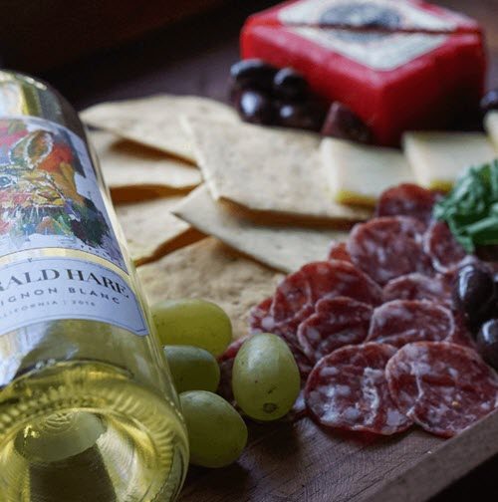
farther item, the sliced cheese near (362, 170) vs the bunch of green grapes - the sliced cheese
sensor-to-sliced cured meat near (319, 288) distance - 44.3 cm
the green grape near (265, 377) distance to camera - 38.8 cm
camera distance difference the point at (423, 22) vs the point at (259, 206) - 8.9 cm
further back: the seeded flatbread cracker near (268, 172) or the point at (89, 295) - the seeded flatbread cracker near (268, 172)
depth at the point at (296, 99) - 54.4 cm
